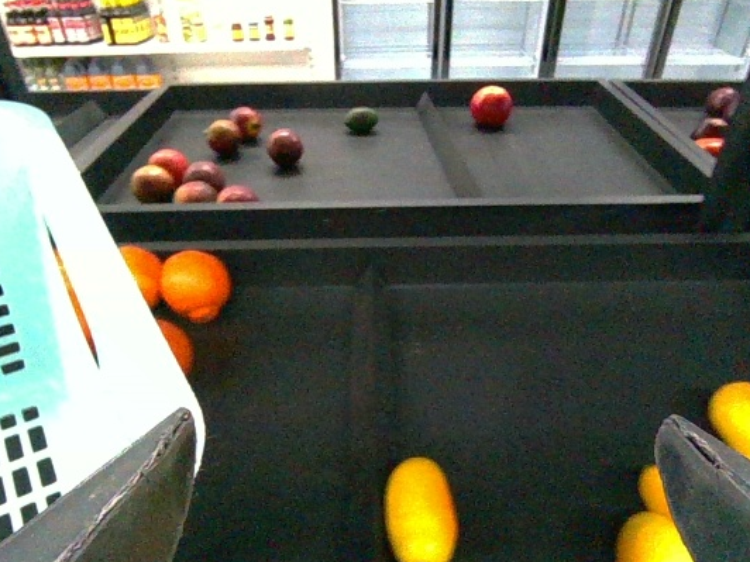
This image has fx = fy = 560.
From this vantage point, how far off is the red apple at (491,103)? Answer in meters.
1.140m.
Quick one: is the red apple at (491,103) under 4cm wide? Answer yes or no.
No.
